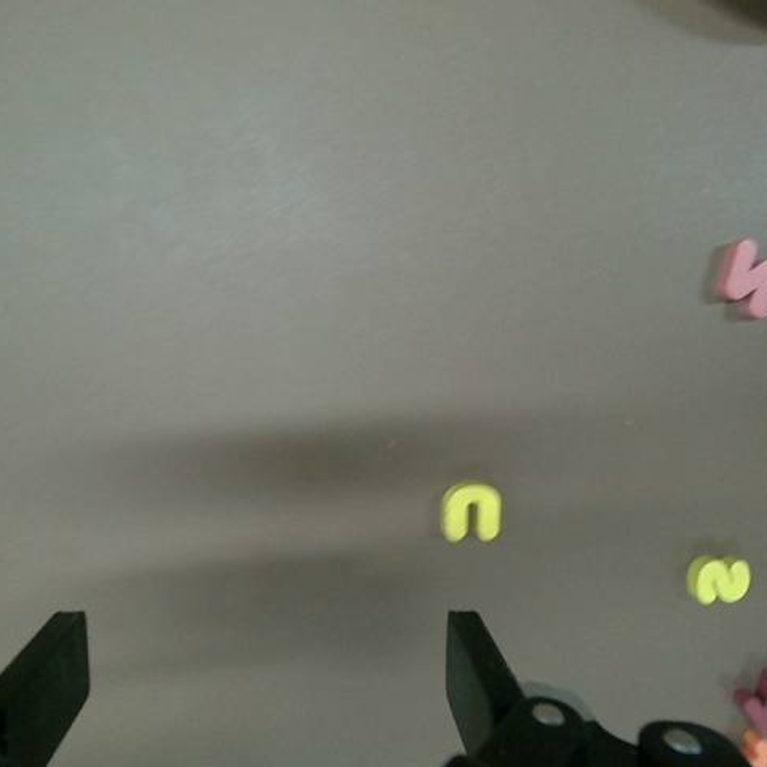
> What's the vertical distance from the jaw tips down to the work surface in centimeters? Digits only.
10.4
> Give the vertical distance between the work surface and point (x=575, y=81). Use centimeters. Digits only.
0.0
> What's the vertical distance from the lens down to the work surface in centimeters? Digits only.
26.1
